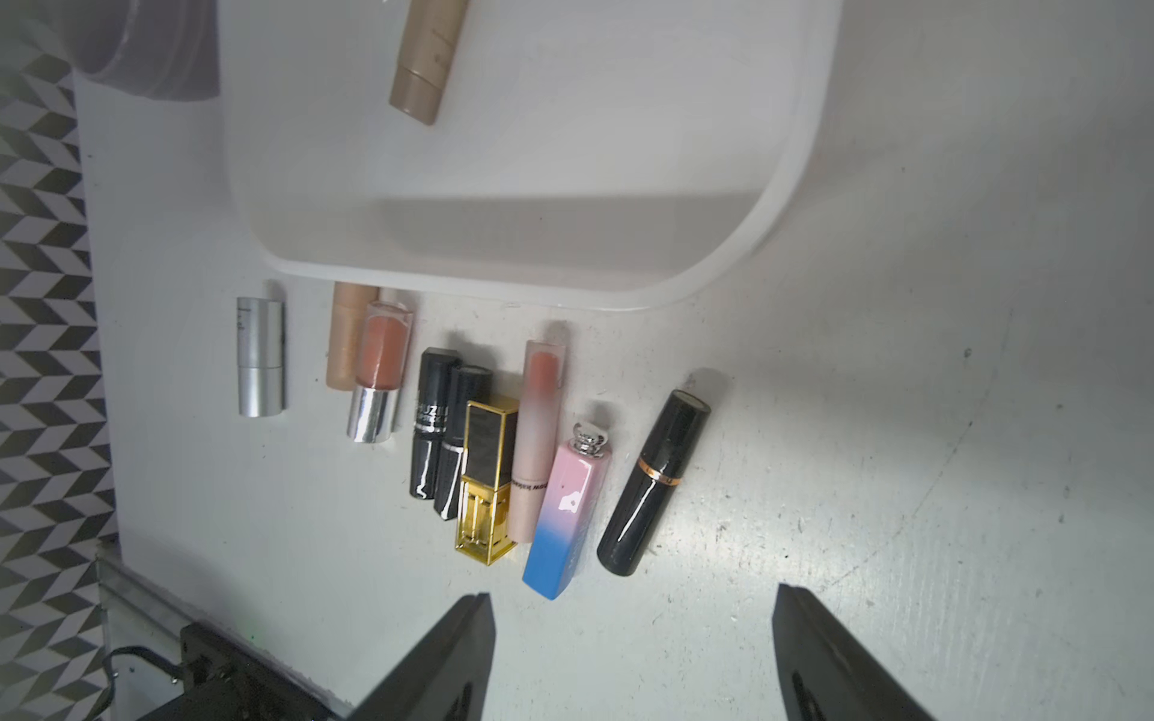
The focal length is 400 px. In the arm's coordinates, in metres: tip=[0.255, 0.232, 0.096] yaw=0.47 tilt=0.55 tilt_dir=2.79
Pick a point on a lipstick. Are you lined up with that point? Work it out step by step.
Lipstick: at (663, 459)
Where the gripper would land: (692, 487)
Offset right in the image ≈ -0.009 m
Offset up in the image ≈ 0.015 m
Image right, in the arm's axes = (cos(yaw), sin(yaw)) = (cos(0.47), sin(0.47)) = (0.892, 0.453)
Image up, in the arm's axes = (-sin(yaw), cos(yaw)) = (-0.453, 0.892)
Move = offset right × image right + offset up × image up = -0.009 × (0.892, 0.453) + 0.015 × (-0.453, 0.892) = (-0.015, 0.009) m
New position = tip + move = (0.255, 0.232) + (-0.015, 0.009) = (0.240, 0.241) m
Length of the move = √((-0.015)² + 0.009²) = 0.017 m
Lined up (within 0.02 m)? 0.017 < 0.02, so yes
